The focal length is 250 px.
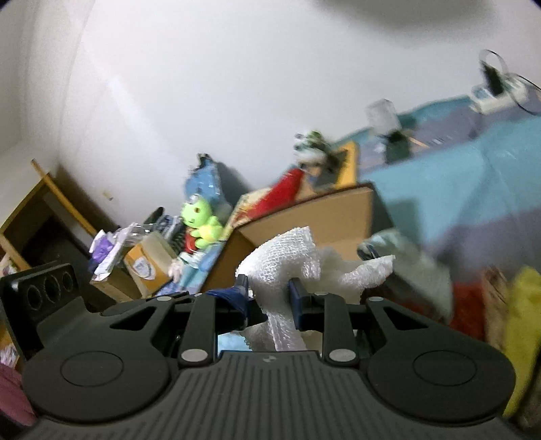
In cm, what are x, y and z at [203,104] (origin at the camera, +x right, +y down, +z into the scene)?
(-23.6, -40.9, 80.2)

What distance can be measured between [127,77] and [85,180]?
1.148 meters

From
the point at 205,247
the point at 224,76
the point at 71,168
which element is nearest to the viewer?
the point at 224,76

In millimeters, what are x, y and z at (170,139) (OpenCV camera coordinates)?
(-422, -345, 969)

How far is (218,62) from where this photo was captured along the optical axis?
666 millimetres

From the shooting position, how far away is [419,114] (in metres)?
0.563

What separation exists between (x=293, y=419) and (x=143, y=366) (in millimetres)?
38

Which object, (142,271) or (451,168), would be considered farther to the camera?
(142,271)

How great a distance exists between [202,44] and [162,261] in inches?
30.69

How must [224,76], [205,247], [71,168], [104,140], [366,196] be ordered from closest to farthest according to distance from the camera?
[366,196] < [224,76] < [205,247] < [104,140] < [71,168]

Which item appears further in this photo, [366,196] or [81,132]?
[81,132]

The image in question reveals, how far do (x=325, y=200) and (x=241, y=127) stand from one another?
52.9 cm

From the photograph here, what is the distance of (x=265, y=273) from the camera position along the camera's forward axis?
0.444ft

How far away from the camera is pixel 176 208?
1.303m

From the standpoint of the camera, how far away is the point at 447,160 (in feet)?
1.343

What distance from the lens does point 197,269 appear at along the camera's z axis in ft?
2.655

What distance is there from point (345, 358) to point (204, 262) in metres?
0.748

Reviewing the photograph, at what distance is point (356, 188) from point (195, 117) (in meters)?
0.708

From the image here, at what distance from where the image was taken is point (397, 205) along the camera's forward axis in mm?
435

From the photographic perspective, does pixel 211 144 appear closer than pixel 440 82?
No

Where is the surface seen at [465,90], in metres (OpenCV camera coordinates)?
(0.520, -0.346, 0.450)

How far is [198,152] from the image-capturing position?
97.2 cm

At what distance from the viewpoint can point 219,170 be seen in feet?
3.283
